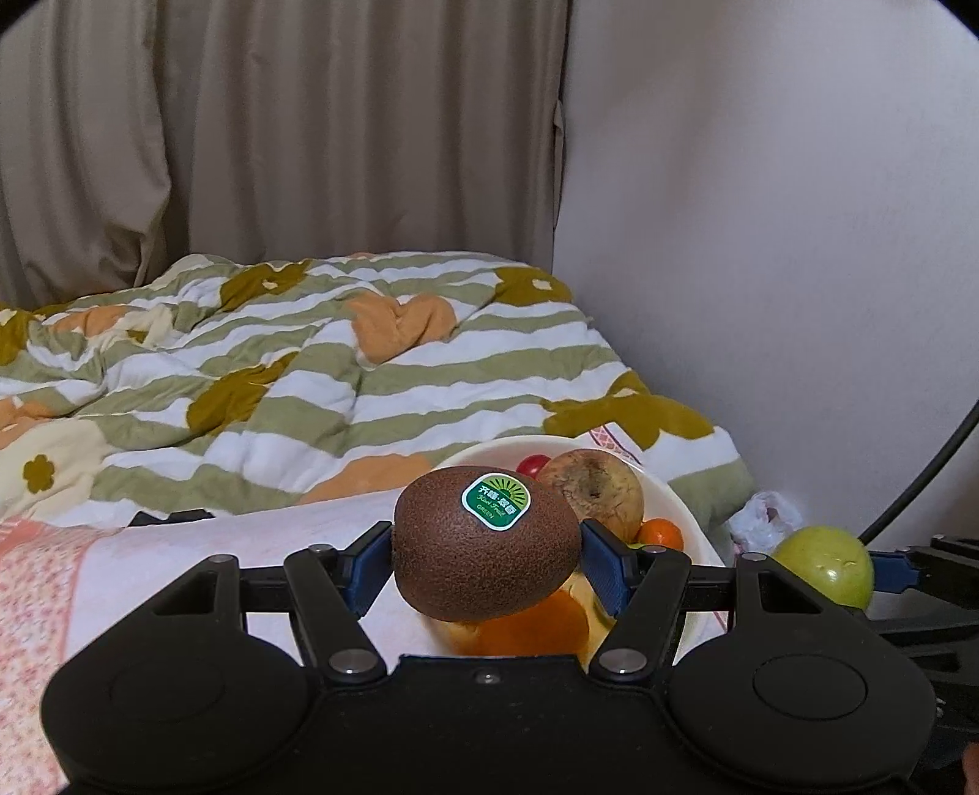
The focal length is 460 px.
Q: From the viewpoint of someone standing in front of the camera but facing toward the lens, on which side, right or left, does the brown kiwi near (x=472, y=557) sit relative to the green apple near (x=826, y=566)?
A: right
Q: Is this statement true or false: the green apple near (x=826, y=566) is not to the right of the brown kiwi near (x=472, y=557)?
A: false
